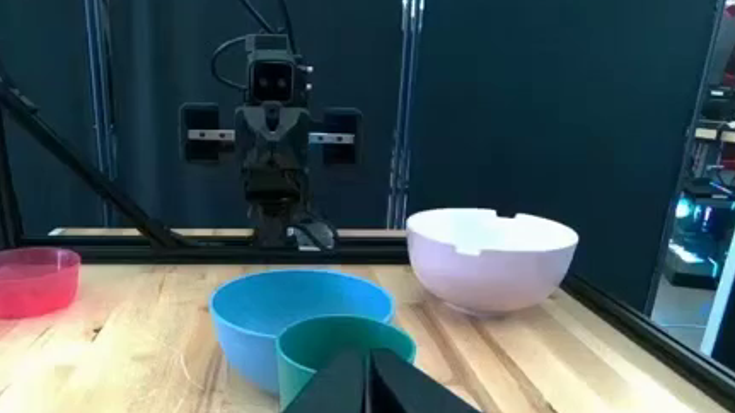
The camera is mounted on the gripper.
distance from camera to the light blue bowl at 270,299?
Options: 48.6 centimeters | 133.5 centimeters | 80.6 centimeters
48.6 centimeters
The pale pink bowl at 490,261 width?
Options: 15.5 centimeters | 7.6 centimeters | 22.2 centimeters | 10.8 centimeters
15.5 centimeters
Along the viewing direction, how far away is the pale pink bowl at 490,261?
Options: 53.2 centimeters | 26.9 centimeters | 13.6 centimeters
53.2 centimeters
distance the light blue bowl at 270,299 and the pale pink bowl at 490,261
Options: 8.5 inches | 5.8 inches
8.5 inches
